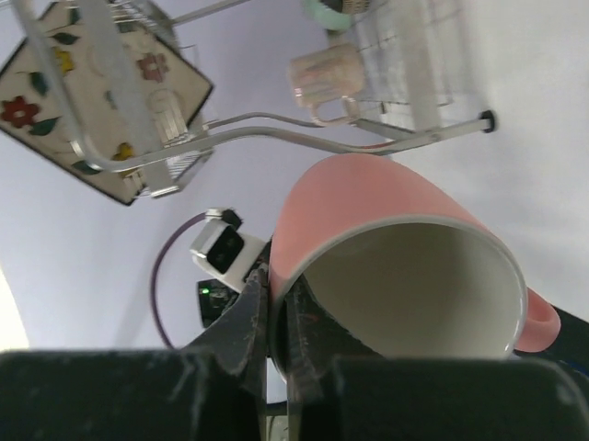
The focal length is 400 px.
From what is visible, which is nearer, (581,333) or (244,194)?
(581,333)

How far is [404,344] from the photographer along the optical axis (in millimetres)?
159

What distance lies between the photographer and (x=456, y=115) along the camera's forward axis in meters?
0.48

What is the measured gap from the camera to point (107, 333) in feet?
3.01

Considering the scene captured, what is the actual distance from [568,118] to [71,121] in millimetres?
433

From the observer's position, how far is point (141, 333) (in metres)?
0.92

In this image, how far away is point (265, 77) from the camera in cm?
84.5

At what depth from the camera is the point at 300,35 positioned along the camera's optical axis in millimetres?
833

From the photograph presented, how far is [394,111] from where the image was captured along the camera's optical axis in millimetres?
716

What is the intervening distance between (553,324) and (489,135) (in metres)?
0.33

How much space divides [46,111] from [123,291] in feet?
1.72

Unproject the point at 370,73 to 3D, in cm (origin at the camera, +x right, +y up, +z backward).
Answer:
(13.4, 26.2, -71.0)

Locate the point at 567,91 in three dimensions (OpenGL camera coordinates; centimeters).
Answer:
(20.5, 9.7, -30.2)

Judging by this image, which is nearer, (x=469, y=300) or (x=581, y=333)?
(x=469, y=300)

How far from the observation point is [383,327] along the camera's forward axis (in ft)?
0.55

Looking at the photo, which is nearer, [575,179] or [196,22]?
[575,179]

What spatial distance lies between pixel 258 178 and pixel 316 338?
809 millimetres

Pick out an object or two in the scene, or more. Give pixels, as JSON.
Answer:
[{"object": "mug", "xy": [390, 230]}]
